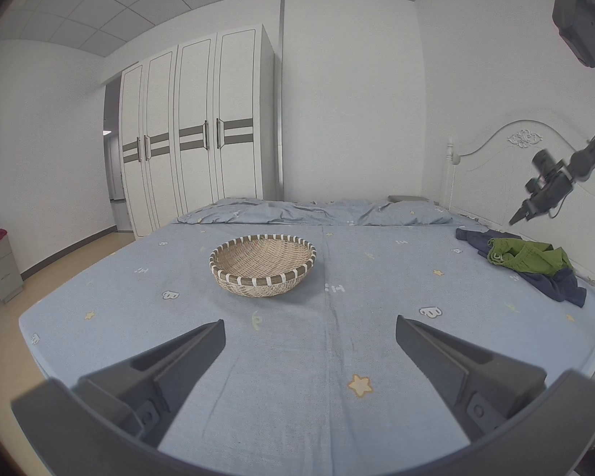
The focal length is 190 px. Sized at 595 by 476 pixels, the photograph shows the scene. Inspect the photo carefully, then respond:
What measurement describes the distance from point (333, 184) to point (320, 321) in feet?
5.62

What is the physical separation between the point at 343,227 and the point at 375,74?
1.78m

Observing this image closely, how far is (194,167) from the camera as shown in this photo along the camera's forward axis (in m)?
1.41

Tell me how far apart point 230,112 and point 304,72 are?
0.94 m

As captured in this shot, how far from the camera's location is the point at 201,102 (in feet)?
3.99

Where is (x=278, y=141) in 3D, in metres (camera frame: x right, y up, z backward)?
(-0.195, 0.956, -1.736)

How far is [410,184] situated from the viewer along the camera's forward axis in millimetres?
1777

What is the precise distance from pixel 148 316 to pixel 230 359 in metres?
0.23

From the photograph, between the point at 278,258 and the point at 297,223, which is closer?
the point at 278,258

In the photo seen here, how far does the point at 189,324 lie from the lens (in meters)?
0.34

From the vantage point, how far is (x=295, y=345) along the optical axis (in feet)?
0.98

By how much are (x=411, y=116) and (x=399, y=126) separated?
0.18 metres

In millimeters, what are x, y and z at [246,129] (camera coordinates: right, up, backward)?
(-401, 824, -1282)

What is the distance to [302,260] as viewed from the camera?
1.700 ft

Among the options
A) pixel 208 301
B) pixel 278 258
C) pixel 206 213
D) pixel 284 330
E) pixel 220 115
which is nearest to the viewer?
pixel 284 330

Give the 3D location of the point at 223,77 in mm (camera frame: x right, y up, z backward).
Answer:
(-607, 1248, -1132)

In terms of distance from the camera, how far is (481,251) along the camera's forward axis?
21.62 inches

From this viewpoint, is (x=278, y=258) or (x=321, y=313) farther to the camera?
(x=278, y=258)

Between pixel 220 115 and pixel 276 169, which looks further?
pixel 276 169

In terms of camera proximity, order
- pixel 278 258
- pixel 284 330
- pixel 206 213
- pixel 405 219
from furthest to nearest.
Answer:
pixel 206 213, pixel 405 219, pixel 278 258, pixel 284 330

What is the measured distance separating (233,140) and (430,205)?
1488mm

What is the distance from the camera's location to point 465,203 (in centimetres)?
103.9

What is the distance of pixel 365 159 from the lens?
1745mm
